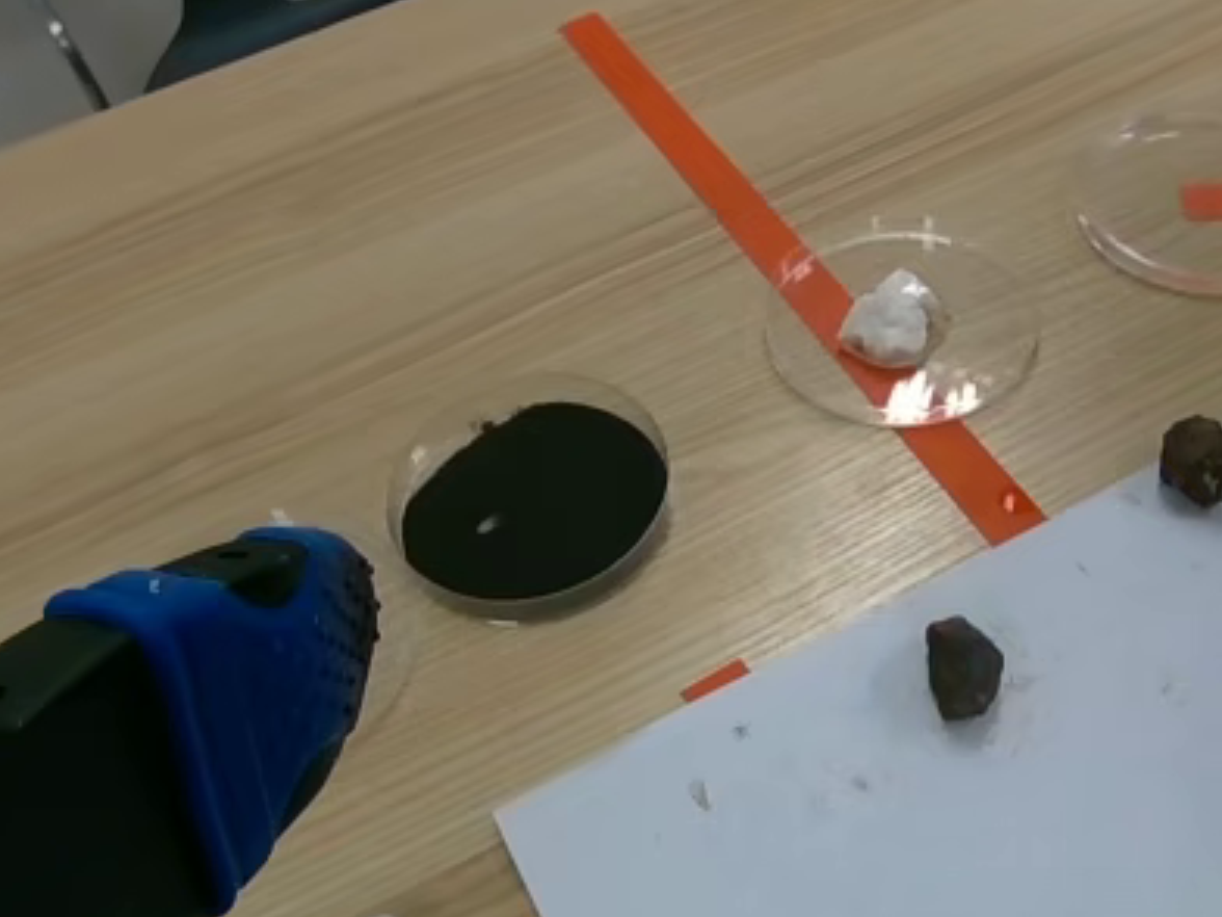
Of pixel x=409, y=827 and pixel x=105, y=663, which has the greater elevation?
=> It's pixel x=105, y=663.
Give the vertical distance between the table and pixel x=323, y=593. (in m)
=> Its height is 0.218 metres.
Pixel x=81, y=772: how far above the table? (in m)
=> It's 0.234 metres up.
